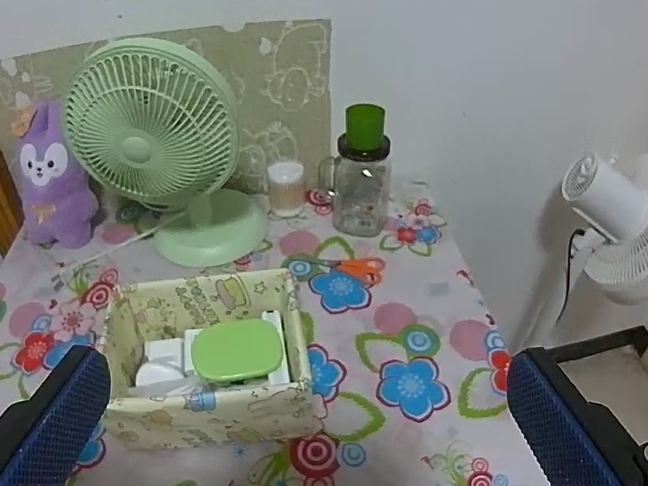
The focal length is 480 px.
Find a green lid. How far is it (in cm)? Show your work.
Pixel: (364, 121)
Opposite edges: (364, 151), (366, 103)
Size in pixels = √((366 - 364)² + (151 - 103)²) = 48 px
True size ≈ 6.2 cm
Distance = focal length · true size / size in pixels = 480 · 6.2 / 48 = 62.0 cm
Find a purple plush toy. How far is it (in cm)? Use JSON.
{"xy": [57, 195], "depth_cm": 65.0}
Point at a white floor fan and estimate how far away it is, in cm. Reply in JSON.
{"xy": [646, 205], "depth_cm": 66.8}
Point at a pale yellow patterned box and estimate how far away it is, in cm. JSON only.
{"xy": [144, 312], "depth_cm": 50.5}
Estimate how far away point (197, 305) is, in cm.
50.8
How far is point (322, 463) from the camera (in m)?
0.419
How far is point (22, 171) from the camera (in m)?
0.643
